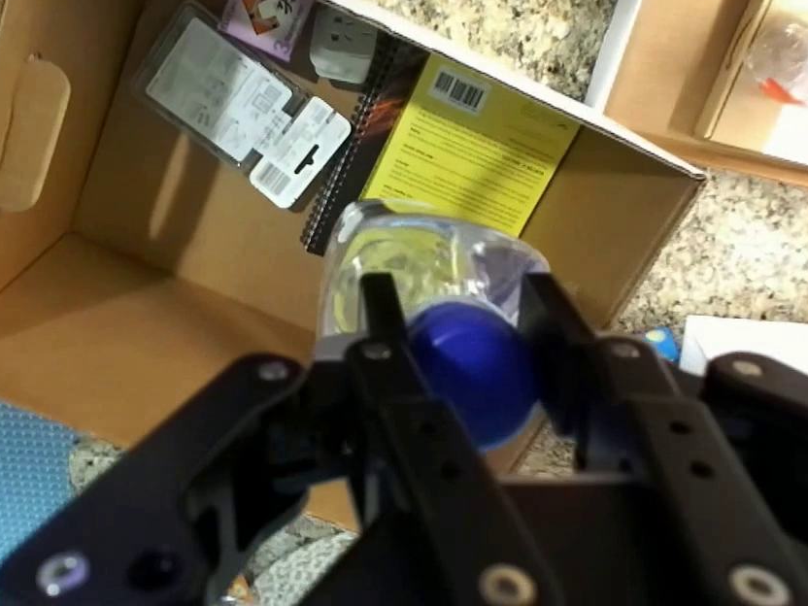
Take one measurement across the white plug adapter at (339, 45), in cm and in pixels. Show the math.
Actual size: about 5.0 cm
Edges: (311, 38), (373, 54)
Size in pixels = sqrt((373 - 311)^2 + (54 - 38)^2) = 64 px
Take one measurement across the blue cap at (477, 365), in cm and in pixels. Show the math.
Actual size: about 3.2 cm
Edges: (430, 307), (525, 424)
Size in pixels = sqrt((525 - 430)^2 + (424 - 307)^2) = 151 px
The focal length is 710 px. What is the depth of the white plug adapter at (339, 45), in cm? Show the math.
Distance = focal length * actual size / size in pixels = 710 * 5.0 / 64 = 55.5 cm
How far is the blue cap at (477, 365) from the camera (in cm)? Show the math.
Distance = focal length * actual size / size in pixels = 710 * 3.2 / 151 = 15.0 cm
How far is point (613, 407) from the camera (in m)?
0.111
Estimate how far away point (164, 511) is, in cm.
8.8
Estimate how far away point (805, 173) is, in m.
0.624
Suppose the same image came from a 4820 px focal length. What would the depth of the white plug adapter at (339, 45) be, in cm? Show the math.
Distance = focal length * actual size / size in pixels = 4820 * 5.0 / 64 = 376.6 cm
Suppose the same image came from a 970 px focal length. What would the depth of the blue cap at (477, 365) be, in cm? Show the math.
Distance = focal length * actual size / size in pixels = 970 * 3.2 / 151 = 20.6 cm
